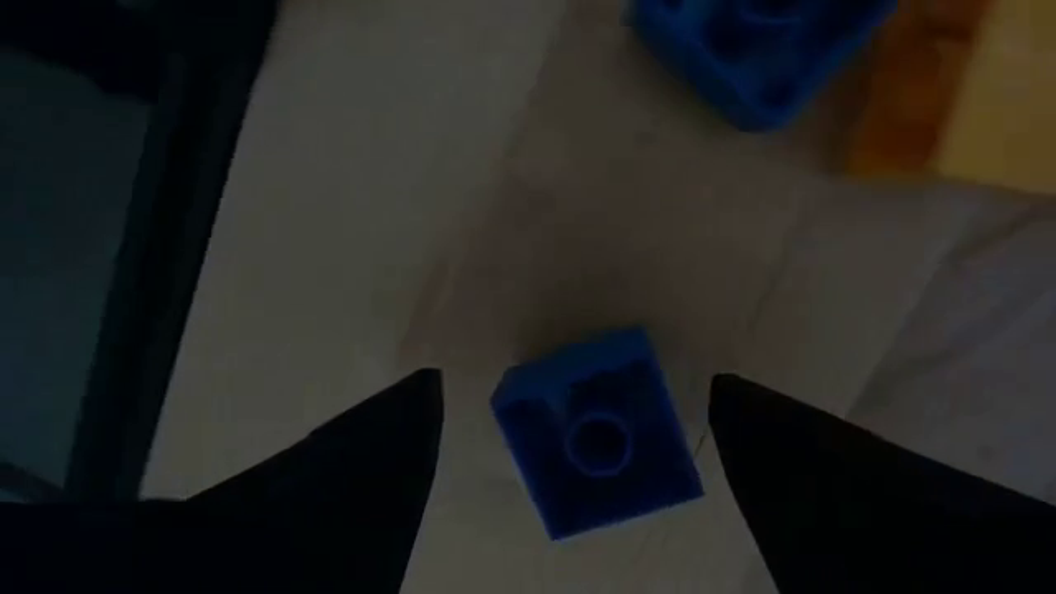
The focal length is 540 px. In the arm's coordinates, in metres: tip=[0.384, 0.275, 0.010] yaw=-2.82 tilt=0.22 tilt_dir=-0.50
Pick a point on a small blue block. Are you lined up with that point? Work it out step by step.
Small blue block: at (581, 403)
Where the gripper would land: (584, 391)
Offset right in the image ≈ 0.000 m
Offset up in the image ≈ 0.001 m
Image right, in the arm's axes = (cos(yaw), sin(yaw)) = (cos(-2.82), sin(-2.82)) = (-0.949, -0.316)
Image up, in the arm's axes = (-sin(yaw), cos(yaw)) = (0.316, -0.949)
Move = offset right * image right + offset up * image up = 0.000 * (-0.949, -0.316) + 0.001 * (0.316, -0.949) = (0.000, -0.001) m
New position = tip + move = (0.384, 0.275) + (0.000, -0.001) = (0.384, 0.274) m
Distance to move = sqrt(0.000^2 + (-0.001)^2) = 0.001 m
Lined up (within 0.02 m)? 0.001 < 0.02, so yes
